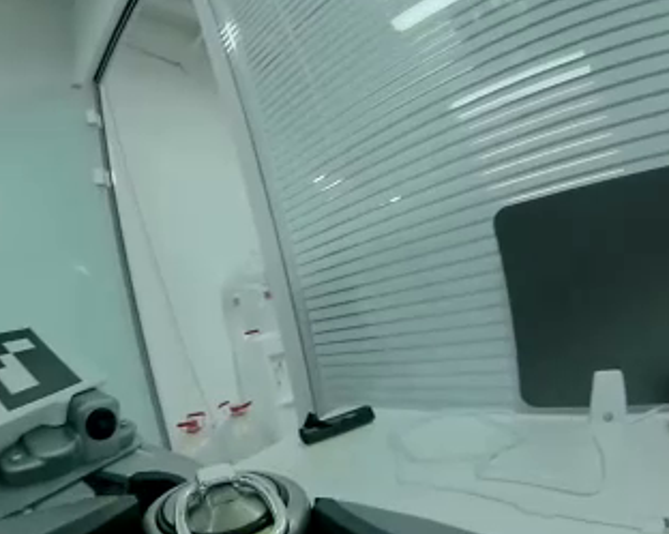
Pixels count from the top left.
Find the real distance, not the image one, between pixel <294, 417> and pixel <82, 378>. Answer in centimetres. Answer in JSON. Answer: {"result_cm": 167.9}
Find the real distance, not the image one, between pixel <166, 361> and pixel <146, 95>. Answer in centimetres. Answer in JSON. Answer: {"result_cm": 168.2}
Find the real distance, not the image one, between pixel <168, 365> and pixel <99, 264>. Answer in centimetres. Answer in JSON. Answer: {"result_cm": 61.5}
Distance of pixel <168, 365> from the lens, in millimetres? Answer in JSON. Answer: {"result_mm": 1396}
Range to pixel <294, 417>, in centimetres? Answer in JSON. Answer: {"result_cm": 162.7}
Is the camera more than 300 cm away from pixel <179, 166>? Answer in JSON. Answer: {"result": false}
